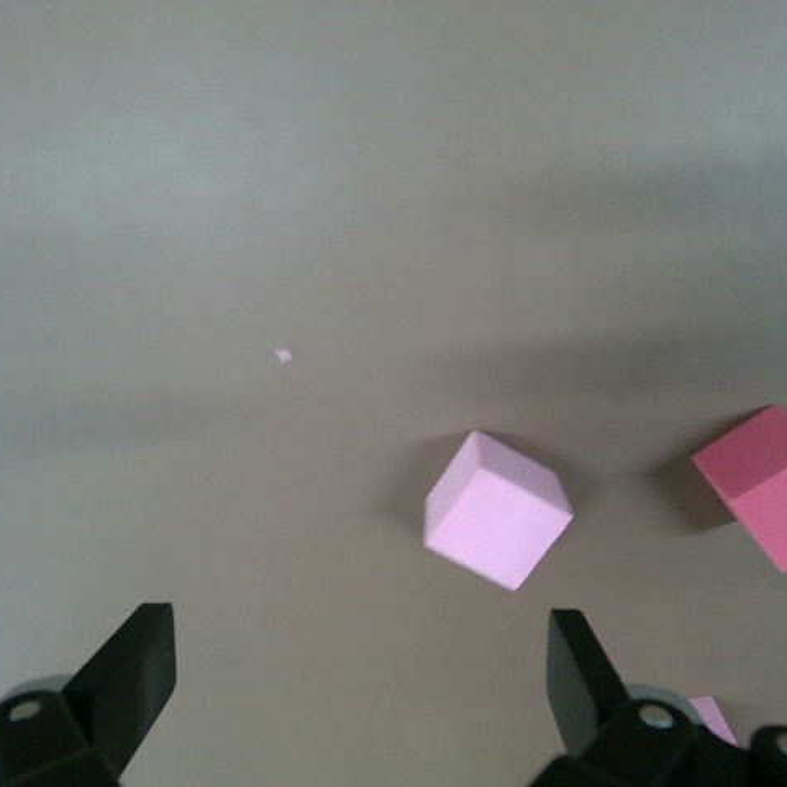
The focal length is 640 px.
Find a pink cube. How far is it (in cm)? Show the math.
Pixel: (495, 510)
Edge pixels: (438, 479), (550, 545)
Apparent size = √((550 - 438)² + (545 - 479)²) = 130 px
Real size ≈ 8.0 cm
Distance = focal length · real size / apparent size = 640 · 8.0 / 130 = 39.4 cm
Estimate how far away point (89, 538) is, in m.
0.450
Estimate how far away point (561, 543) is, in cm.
43.4
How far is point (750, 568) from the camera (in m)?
0.434
